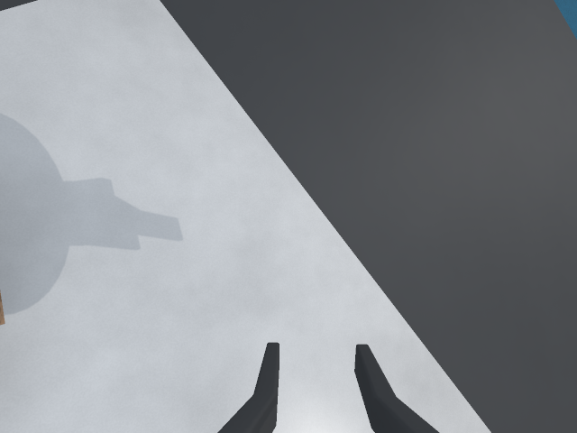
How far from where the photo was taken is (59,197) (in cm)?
16.4

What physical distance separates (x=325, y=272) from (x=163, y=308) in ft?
0.328

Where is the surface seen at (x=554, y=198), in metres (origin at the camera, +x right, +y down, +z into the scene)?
(0.276, -0.019, 0.336)

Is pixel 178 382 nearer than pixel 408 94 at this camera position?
Yes

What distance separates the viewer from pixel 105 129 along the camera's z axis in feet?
0.588

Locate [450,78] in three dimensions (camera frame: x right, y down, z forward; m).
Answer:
(0.155, -0.132, 0.310)

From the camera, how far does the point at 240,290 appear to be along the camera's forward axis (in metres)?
0.190

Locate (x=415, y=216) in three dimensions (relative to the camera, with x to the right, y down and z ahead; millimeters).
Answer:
(100, 0, 256)

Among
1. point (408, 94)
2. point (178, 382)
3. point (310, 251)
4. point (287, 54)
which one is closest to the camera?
point (178, 382)

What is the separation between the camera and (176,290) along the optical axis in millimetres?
176

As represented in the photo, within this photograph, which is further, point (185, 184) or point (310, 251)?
point (310, 251)

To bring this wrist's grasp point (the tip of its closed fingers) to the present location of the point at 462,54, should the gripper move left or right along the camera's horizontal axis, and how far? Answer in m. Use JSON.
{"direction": "right", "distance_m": 0.165}

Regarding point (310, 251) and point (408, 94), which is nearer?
point (310, 251)

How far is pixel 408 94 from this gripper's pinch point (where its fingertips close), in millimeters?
253

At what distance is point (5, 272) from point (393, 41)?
1.054 ft

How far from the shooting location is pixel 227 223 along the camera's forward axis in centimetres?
19.5

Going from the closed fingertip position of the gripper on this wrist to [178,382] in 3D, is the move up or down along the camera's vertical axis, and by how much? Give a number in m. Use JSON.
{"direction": "down", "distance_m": 0.040}

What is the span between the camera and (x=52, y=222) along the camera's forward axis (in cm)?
16.1

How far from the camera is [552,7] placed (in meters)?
0.424

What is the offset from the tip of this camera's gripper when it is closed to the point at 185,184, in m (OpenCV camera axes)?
(-0.070, -0.065, 0.085)

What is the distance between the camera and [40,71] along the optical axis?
0.567 feet

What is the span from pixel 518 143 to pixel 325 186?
0.238m

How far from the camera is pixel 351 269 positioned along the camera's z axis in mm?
222

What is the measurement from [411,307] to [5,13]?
30.3 cm

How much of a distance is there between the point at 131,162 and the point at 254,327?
116 millimetres

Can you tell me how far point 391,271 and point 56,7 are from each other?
26.5cm

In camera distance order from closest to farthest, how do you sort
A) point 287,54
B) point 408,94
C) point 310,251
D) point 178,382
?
point 178,382, point 310,251, point 287,54, point 408,94
